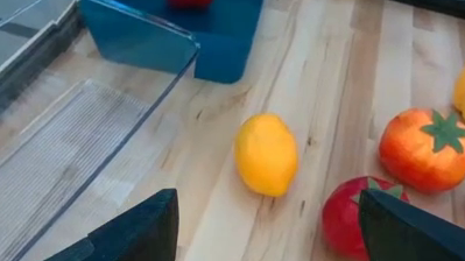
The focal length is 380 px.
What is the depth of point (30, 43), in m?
0.41
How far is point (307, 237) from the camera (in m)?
0.32
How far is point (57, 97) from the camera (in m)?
0.39
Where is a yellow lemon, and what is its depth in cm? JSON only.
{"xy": [266, 154], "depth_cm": 31.6}
